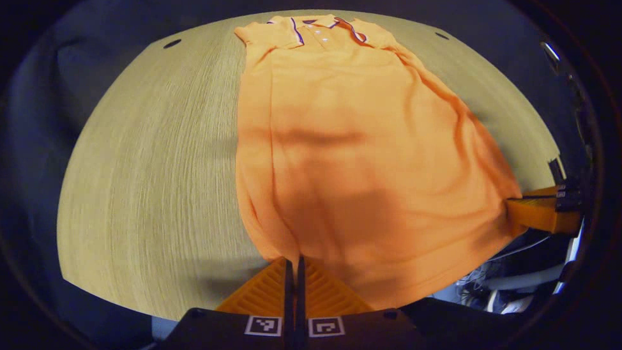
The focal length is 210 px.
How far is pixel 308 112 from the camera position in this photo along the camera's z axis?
198 millimetres

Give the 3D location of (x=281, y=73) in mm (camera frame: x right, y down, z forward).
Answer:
(-35, -153, 237)

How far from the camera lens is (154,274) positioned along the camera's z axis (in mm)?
123

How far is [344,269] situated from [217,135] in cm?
18.3

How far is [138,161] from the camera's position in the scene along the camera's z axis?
0.569ft

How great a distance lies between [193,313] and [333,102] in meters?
0.230

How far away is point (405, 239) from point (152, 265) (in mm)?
222

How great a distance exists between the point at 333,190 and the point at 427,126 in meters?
0.141

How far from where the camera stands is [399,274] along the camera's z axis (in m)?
0.133

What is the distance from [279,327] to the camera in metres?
0.057

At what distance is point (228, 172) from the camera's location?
0.564 feet

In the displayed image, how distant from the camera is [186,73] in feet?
0.843

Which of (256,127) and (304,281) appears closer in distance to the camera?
(304,281)

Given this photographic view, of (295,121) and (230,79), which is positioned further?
(230,79)

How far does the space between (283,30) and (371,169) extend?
0.384m

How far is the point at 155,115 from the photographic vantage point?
0.683 feet

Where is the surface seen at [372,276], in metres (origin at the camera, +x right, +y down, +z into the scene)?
(0.048, 0.087, 0.132)

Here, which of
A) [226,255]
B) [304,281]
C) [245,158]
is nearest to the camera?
[304,281]

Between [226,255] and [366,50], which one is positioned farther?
[366,50]

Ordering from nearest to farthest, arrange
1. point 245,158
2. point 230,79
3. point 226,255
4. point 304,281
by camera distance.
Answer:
point 304,281, point 226,255, point 245,158, point 230,79

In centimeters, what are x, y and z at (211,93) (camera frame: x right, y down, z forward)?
(-12.7, -12.2, 22.4)

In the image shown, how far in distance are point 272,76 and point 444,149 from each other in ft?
0.749

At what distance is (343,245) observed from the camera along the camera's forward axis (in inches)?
5.62
